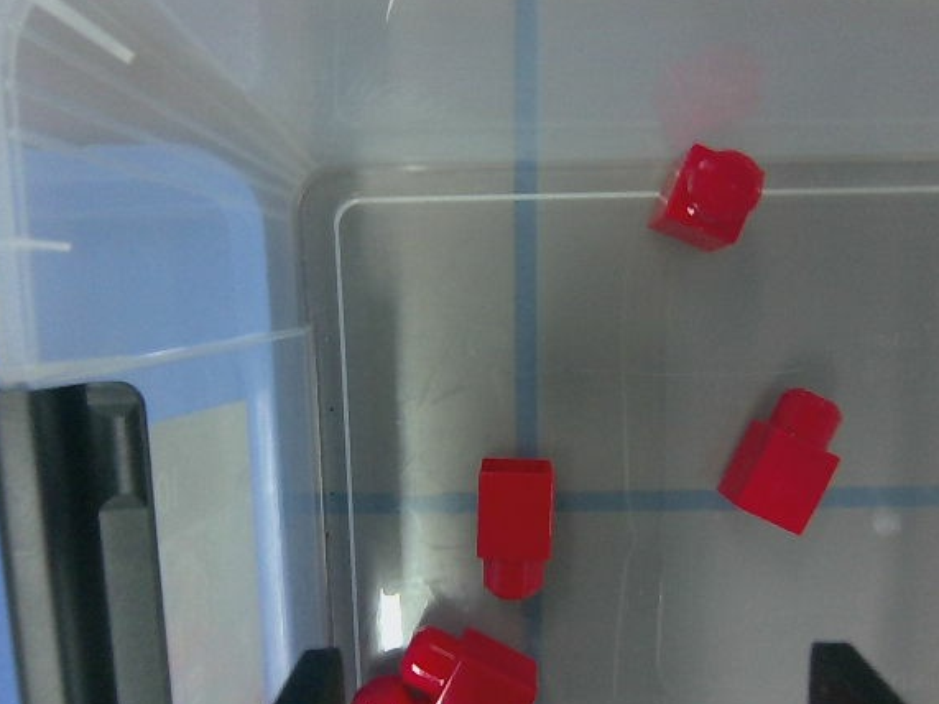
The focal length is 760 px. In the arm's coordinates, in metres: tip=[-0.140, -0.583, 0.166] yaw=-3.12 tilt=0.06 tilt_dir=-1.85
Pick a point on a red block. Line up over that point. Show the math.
Red block: at (515, 518)
Going straight down, the gripper lands at: (539, 505)
Offset right in the image ≈ -0.009 m
Offset up in the image ≈ -0.005 m
Image right, in the arm's axes = (cos(yaw), sin(yaw)) = (cos(-3.12), sin(-3.12)) = (-1.000, -0.022)
Image up, in the arm's axes = (-sin(yaw), cos(yaw)) = (0.022, -1.000)
Move = offset right * image right + offset up * image up = -0.009 * (-1.000, -0.022) + (-0.005) * (0.022, -1.000) = (0.009, 0.005) m
Goal = tip + move = (-0.140, -0.583) + (0.009, 0.005) = (-0.131, -0.578) m
Length of the move = sqrt(0.009^2 + 0.005^2) = 0.010 m
Lined up already (within 0.02 m)? 0.010 < 0.02, so yes
